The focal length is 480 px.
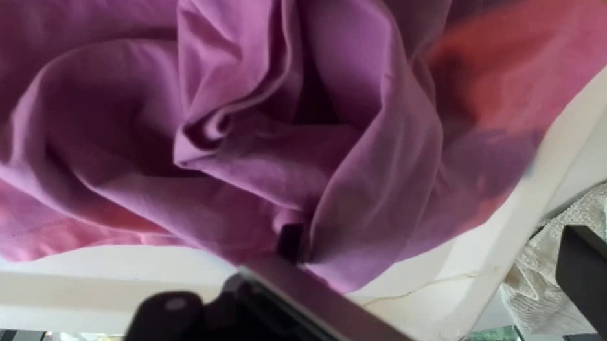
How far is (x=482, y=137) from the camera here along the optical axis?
0.213m

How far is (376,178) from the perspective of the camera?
149 millimetres

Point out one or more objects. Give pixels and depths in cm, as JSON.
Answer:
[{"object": "pink cloth", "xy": [238, 101], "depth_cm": 15.9}]

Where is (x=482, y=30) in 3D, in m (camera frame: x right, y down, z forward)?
(0.077, -0.060, 0.200)

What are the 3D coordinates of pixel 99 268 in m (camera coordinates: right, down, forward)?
(-0.110, 0.053, 0.268)

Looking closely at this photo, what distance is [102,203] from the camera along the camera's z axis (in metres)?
0.192

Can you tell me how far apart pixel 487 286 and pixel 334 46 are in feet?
0.650

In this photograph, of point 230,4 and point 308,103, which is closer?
point 230,4

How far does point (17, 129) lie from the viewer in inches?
6.89

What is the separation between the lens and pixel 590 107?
0.719ft

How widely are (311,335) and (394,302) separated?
0.212 m

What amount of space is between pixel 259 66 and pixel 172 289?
0.171m

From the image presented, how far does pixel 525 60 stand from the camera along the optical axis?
0.203 meters

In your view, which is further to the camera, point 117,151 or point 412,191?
point 117,151

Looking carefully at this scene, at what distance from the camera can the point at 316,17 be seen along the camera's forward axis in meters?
0.160

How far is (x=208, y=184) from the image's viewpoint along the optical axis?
189 millimetres

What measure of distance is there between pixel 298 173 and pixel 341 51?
4.5 centimetres

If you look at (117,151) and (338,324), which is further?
(117,151)
